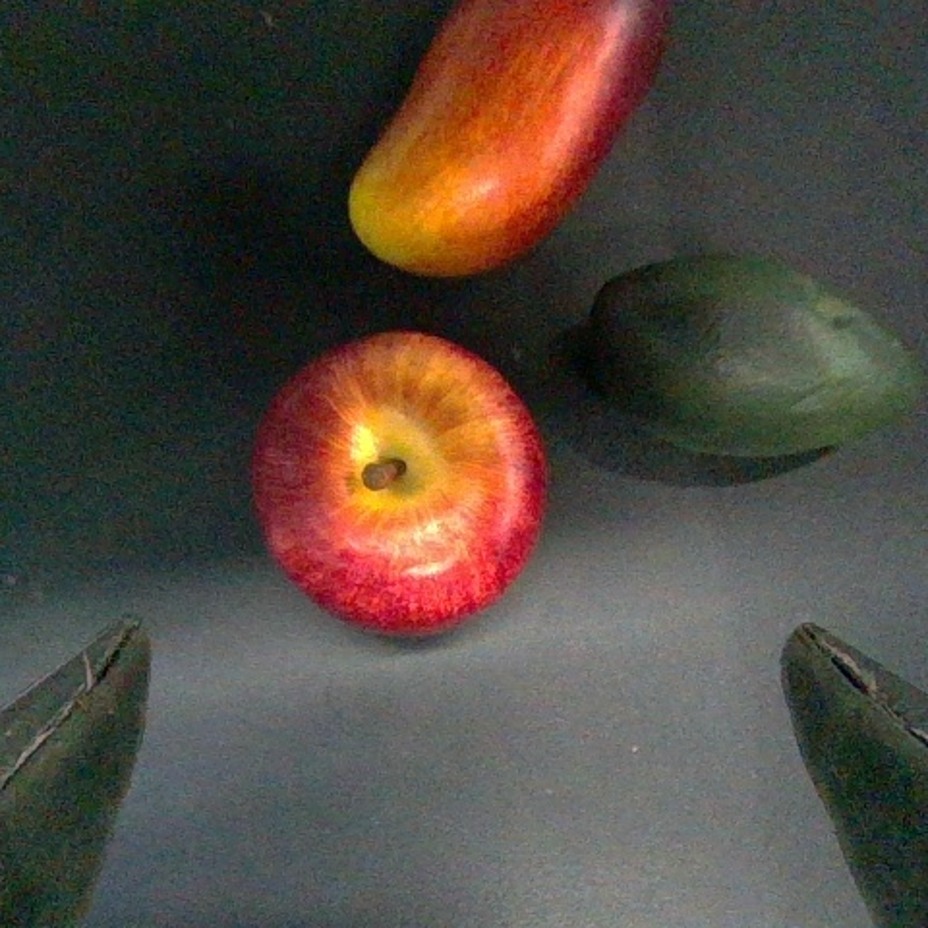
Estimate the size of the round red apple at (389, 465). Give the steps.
Actual size ≈ 7.2 cm
Endpoints: (319, 360), (483, 606)
Size in pixels = sqrt((483 - 319)^2 + (606 - 360)^2) = 296 px
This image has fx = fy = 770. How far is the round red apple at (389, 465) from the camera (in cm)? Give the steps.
Distance = focal length * actual size / size in pixels = 770 * 7.2 / 296 = 18.7 cm
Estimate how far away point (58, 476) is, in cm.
24.5
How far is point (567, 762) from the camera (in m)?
0.23
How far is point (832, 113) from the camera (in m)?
0.26
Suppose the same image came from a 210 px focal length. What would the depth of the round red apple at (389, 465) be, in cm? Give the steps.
Distance = focal length * actual size / size in pixels = 210 * 7.2 / 296 = 5.1 cm
